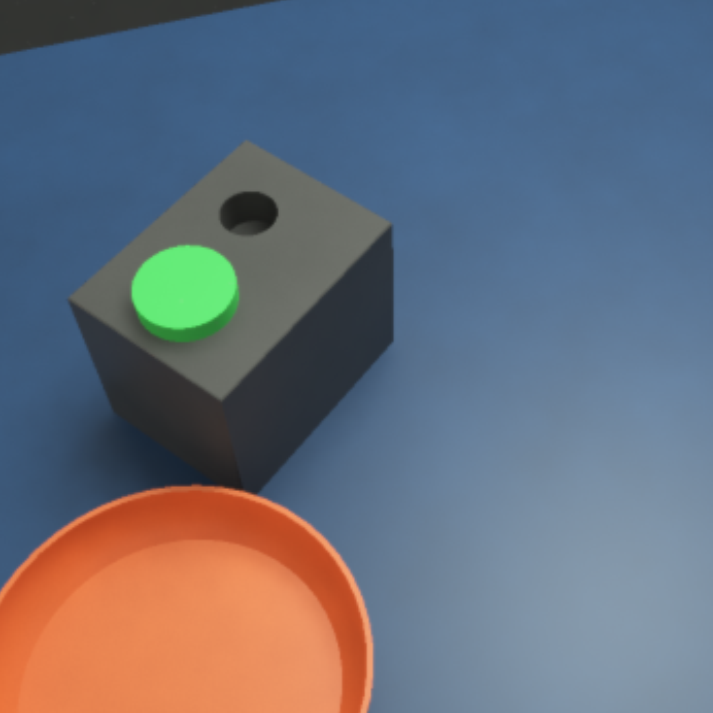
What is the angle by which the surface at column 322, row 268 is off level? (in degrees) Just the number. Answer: 0
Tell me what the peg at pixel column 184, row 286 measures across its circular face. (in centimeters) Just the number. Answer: 3.2
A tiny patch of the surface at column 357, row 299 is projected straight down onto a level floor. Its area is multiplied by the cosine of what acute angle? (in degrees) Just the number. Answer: 90
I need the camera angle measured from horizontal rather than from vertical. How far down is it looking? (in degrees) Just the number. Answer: 57
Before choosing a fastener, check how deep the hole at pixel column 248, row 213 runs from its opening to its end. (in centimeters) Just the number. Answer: 1.6
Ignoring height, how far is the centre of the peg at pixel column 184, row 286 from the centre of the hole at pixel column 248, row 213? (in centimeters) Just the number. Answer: 3.9
